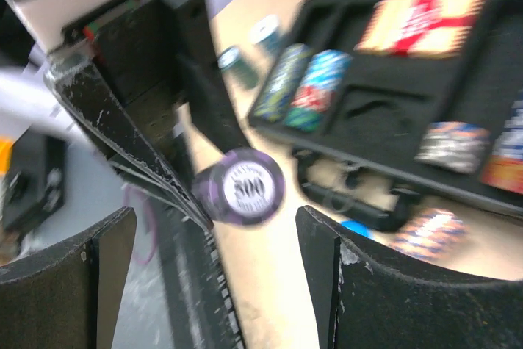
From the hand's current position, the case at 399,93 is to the right.
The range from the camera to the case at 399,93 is 33 centimeters.
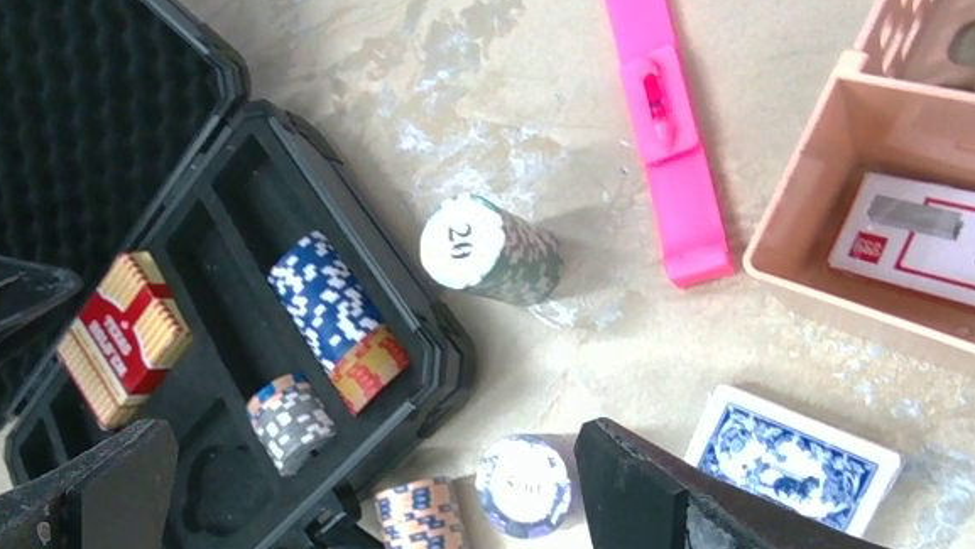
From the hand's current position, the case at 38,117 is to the left.
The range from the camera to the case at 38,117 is 46 centimeters.
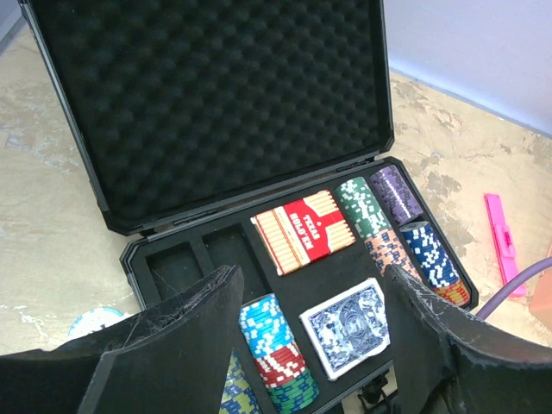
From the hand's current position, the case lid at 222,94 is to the left.
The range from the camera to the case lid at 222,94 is 36 centimeters.
